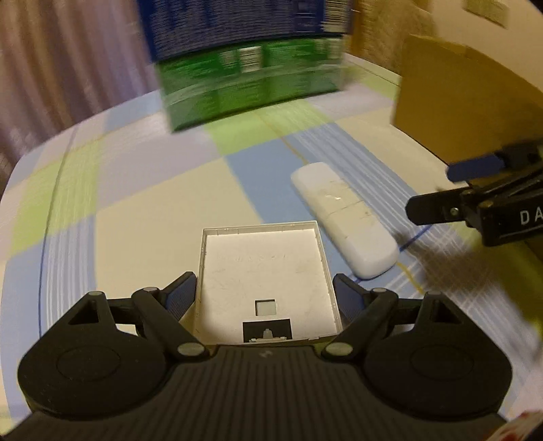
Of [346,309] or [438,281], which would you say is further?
[438,281]

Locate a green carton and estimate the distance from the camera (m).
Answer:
[251,84], 0.287 m

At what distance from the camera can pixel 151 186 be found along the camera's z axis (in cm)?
23.2

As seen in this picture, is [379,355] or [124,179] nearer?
[379,355]

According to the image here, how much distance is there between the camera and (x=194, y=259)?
0.179 m

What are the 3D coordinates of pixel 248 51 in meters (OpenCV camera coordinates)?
(-0.021, -0.193, 0.252)

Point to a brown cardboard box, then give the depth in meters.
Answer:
[457, 112], 0.194 meters

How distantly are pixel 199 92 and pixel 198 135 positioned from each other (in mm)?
53

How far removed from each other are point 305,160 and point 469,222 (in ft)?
0.555

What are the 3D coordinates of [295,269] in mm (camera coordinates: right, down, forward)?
(19, 34, 159)

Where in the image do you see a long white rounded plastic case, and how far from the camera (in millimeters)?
(343, 217), 179 millimeters

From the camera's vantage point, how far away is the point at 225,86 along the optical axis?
0.273m

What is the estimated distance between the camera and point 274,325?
136mm

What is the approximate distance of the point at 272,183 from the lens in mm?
227

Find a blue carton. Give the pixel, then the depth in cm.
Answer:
[244, 24], 22.5 cm

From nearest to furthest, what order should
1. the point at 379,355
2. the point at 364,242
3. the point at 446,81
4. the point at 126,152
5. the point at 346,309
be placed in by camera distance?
the point at 379,355 < the point at 346,309 < the point at 364,242 < the point at 446,81 < the point at 126,152

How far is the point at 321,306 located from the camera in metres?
0.141

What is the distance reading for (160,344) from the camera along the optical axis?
64 millimetres

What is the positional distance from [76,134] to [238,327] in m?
0.420

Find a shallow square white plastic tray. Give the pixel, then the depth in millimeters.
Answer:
(265,267), 160 millimeters

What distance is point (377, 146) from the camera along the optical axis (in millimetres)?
260

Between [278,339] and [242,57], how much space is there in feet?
0.938
